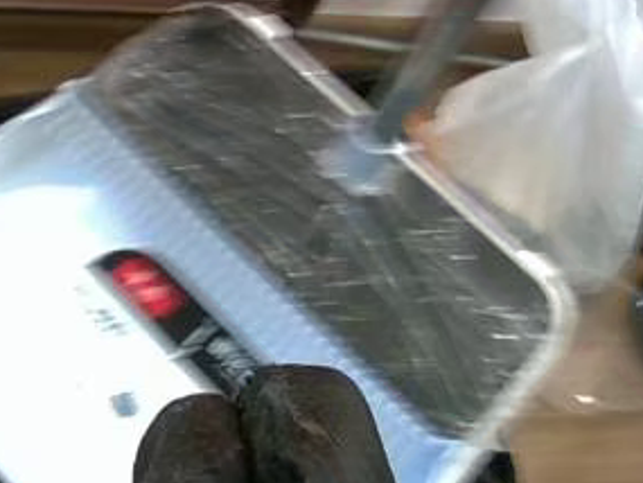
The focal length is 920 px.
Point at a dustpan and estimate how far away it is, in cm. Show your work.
Position in the image: (201, 213)
Opposite edges: (251, 9), (517, 409)
Span in the image = sqrt((517 - 251)^2 + (409 - 9)^2) = 480 px
Real span: about 20.6 cm
Depth = focal length * real span / span in the image = 920 * 20.6 / 480 = 39.5 cm
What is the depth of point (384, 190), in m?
0.38
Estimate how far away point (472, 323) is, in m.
0.37
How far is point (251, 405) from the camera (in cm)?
8.5
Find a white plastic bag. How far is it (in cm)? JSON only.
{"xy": [562, 134], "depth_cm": 95.8}
